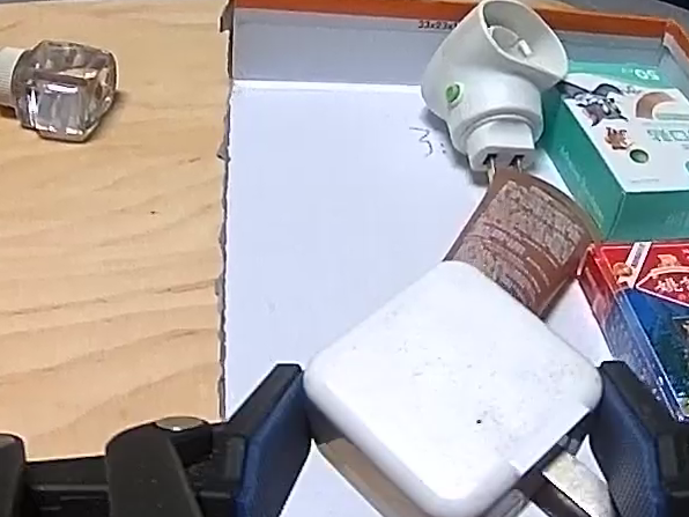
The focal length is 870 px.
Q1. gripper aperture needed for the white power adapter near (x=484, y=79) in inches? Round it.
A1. 2 inches

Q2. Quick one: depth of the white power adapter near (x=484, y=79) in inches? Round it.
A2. 14 inches

